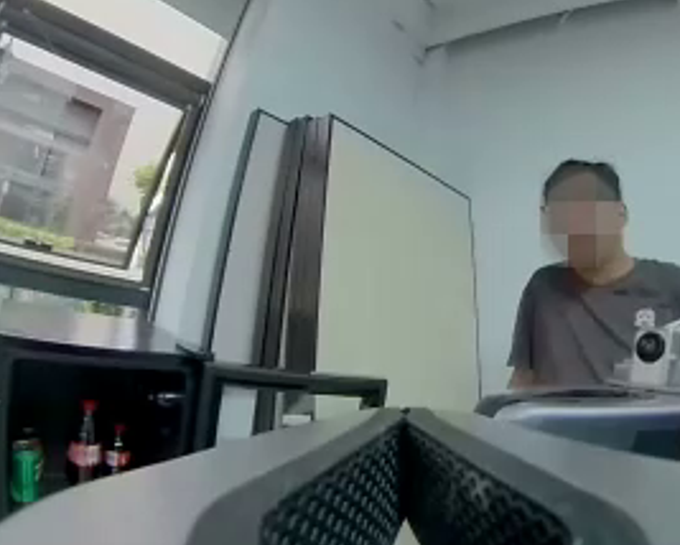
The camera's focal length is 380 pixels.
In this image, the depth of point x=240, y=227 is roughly 127.9 centimetres.
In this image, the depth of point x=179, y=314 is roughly 125.8 centimetres.
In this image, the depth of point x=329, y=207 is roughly 114.1 centimetres.
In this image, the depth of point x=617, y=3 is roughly 129.9 centimetres.
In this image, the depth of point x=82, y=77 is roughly 128.8 centimetres.
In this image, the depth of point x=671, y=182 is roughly 112.6 centimetres.
